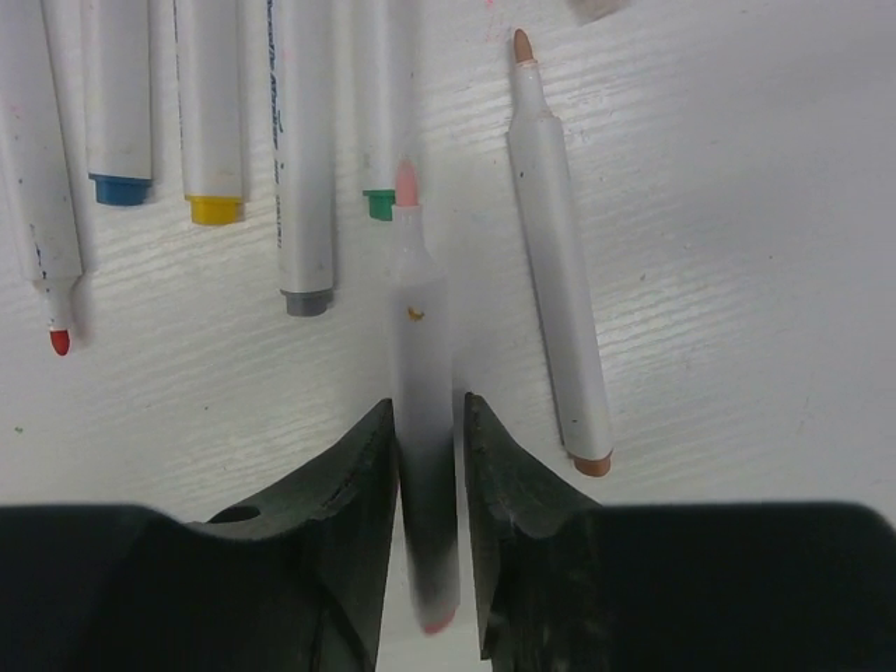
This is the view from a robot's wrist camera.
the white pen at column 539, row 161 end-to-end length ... 11.2 centimeters
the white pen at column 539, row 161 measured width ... 1.3 centimeters
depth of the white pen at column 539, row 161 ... 13.3 centimeters
